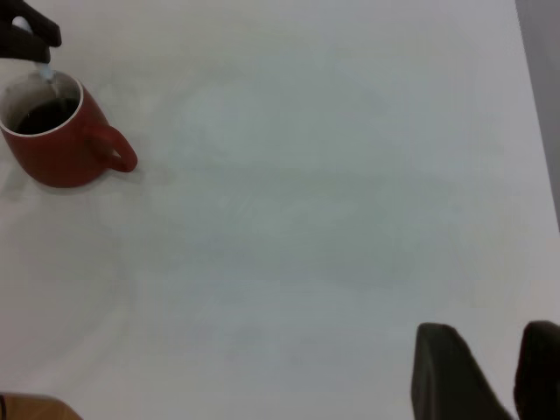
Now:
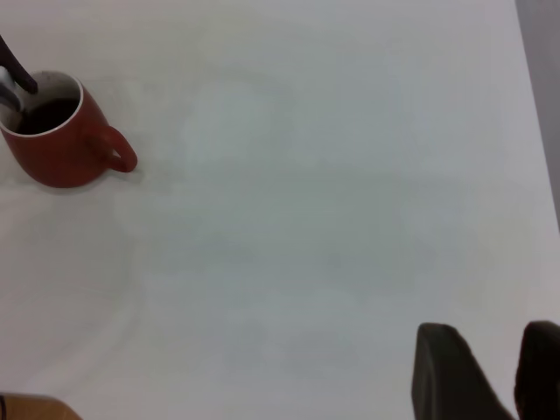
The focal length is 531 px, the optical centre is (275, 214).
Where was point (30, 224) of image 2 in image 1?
[29, 224]
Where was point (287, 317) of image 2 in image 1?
[286, 316]
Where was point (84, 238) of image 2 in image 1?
[84, 238]
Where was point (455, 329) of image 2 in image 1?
[454, 329]
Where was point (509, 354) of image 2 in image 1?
[508, 354]
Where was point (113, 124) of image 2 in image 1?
[113, 124]
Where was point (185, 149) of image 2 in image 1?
[185, 149]
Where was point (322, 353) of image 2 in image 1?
[321, 353]
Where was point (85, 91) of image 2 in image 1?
[85, 91]
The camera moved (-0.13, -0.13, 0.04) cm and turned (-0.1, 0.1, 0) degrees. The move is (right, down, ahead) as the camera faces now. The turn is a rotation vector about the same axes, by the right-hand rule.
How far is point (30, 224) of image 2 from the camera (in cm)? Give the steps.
In image 1: (29, 224)
Lens distortion: small
Corrected for the turn = (29, 224) rotated by (0.1, -0.1, 0) degrees = (28, 223)
Disparity in x = 28 - 30 = -2 px, too small to triangulate
Depth ≈ 53.4 cm
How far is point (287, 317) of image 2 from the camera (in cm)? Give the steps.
In image 1: (286, 316)
Lens distortion: small
Corrected for the turn = (286, 316) rotated by (0.1, -0.1, 0) degrees = (285, 315)
Disparity in x = 285 - 287 = -2 px, too small to triangulate
Depth ≈ 48.9 cm
